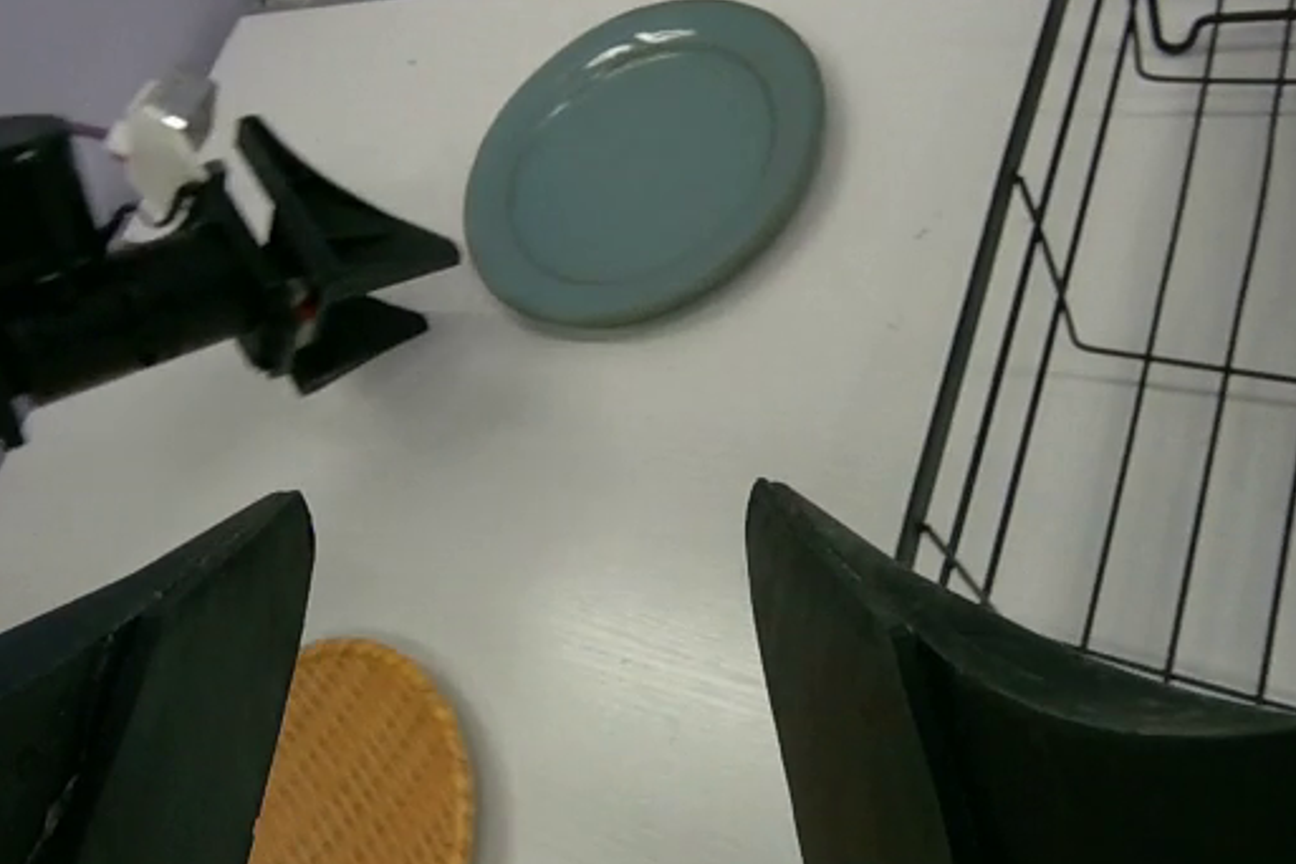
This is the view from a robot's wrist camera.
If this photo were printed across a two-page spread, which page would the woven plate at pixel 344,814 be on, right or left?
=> left
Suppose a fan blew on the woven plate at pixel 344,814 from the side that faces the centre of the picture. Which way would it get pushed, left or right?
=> left
